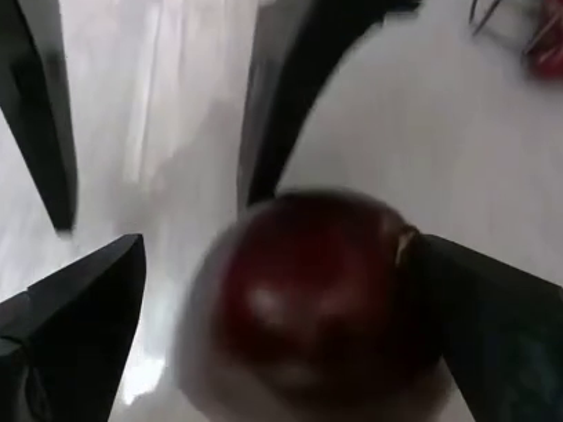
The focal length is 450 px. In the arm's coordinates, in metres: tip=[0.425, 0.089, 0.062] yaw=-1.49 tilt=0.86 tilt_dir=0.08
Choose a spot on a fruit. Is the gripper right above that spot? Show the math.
Fruit: at (315, 298)
Where the gripper would land: (277, 255)
Offset right in the image: about 0.006 m
Offset up in the image: about -0.014 m
Image right, in the arm's axes = (cos(yaw), sin(yaw)) = (cos(-1.49), sin(-1.49)) = (0.081, -0.997)
Image up, in the arm's axes = (-sin(yaw), cos(yaw)) = (0.997, 0.081)
Move = offset right * image right + offset up * image up = 0.006 * (0.081, -0.997) + (-0.014) * (0.997, 0.081) = (-0.013, -0.007) m
New position = tip + move = (0.425, 0.089) + (-0.013, -0.007) = (0.412, 0.082) m
Length of the move = sqrt((-0.013)^2 + (-0.007)^2) = 0.015 m
Lined up (within 0.02 m)? 0.015 < 0.02, so yes
